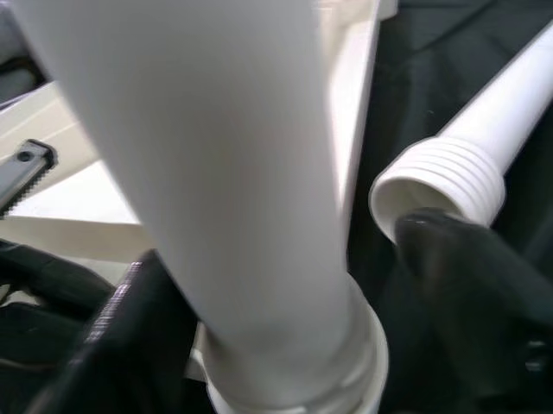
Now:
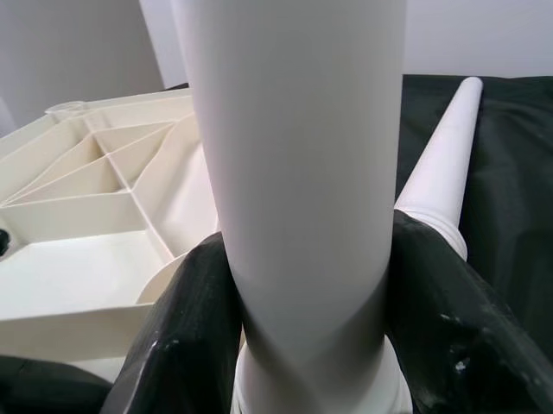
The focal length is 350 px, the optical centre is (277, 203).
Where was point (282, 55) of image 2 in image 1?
out of view
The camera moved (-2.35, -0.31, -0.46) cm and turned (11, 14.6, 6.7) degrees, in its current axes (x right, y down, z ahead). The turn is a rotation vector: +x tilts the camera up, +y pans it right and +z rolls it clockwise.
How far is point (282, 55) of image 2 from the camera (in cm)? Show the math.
In image 1: out of view, so can't triangulate
Estimated depth ≈ 5.0 cm
